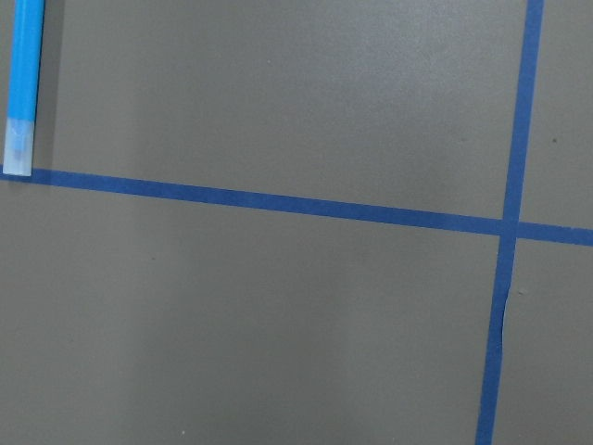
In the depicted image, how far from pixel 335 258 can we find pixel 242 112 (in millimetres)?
111

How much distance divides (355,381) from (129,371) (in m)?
0.146

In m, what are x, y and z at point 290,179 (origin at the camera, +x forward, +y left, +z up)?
(0.272, 0.004, 0.026)

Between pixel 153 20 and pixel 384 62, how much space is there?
152mm

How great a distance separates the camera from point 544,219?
26.3cm

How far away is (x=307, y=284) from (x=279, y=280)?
0.018 meters

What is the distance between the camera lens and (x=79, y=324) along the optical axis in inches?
11.00

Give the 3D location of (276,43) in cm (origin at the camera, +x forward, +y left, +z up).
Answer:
(27.3, 1.3, 11.4)

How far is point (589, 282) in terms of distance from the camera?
0.856 feet

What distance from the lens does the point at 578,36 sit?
0.262 metres

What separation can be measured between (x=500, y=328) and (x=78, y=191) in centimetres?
28.3

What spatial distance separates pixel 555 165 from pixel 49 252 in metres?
0.327

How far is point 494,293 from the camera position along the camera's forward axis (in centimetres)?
26.4

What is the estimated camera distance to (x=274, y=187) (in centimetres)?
27.3

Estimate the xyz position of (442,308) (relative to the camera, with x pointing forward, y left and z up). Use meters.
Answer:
(0.266, -0.091, -0.054)

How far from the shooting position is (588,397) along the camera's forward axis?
0.855 feet

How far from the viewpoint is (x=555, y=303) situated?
0.860ft

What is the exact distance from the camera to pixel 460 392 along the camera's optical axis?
0.870 ft
